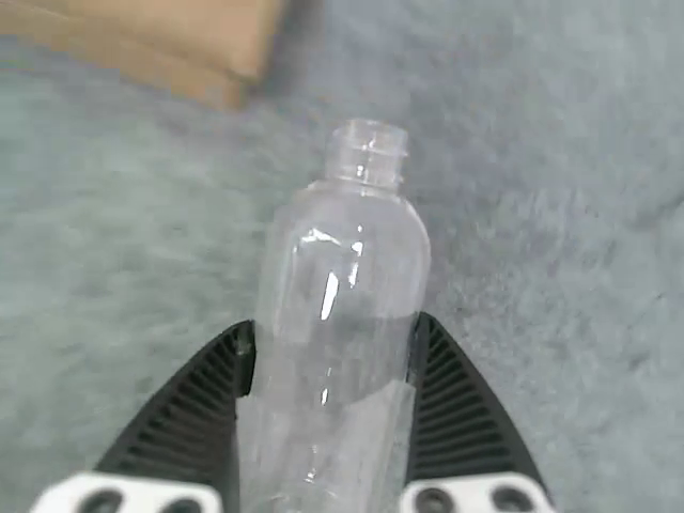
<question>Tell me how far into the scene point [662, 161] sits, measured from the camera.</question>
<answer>0.320 meters</answer>
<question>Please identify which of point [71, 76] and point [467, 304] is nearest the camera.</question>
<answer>Point [71, 76]</answer>
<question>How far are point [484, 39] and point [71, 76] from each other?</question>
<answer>0.223 meters</answer>
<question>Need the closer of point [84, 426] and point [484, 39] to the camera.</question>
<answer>Point [84, 426]</answer>
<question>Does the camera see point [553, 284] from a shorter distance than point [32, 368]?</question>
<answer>No</answer>
